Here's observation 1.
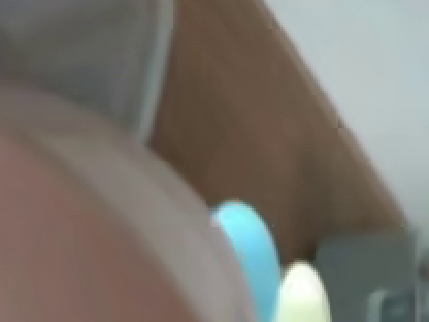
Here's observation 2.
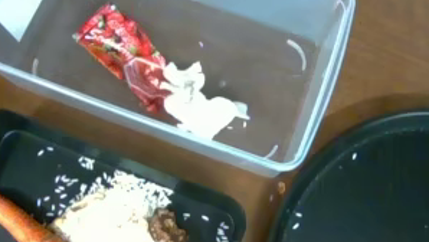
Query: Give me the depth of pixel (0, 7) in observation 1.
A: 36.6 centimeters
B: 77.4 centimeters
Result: A
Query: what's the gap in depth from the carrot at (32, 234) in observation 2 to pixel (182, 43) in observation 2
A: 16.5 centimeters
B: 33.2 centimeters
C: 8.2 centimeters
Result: C
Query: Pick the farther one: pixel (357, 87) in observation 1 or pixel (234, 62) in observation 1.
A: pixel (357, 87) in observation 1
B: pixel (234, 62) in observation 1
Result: A
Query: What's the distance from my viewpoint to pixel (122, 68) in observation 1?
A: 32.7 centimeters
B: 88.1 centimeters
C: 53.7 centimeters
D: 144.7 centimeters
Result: A
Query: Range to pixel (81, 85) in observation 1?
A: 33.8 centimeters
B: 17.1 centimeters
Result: A
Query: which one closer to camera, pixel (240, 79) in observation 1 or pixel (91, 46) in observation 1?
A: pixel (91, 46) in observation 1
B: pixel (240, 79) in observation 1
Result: A
